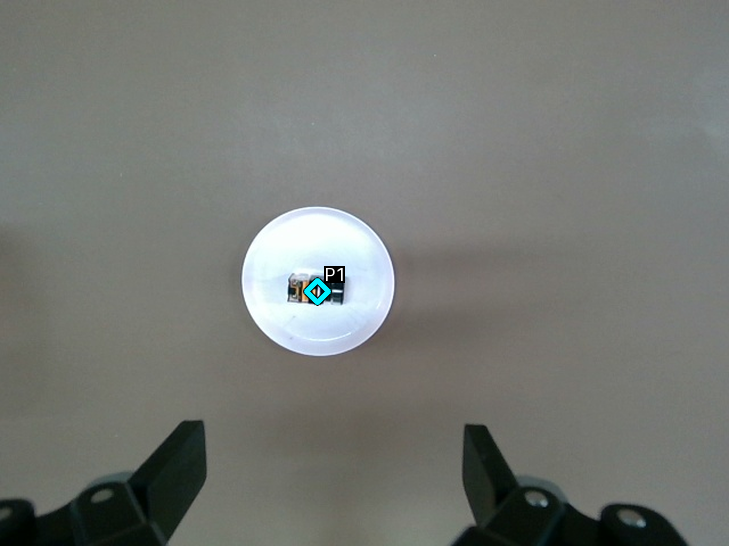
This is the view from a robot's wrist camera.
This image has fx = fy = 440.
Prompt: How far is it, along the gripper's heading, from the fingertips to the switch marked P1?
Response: 14.1 inches

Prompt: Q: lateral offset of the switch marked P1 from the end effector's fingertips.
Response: 1.8 inches left

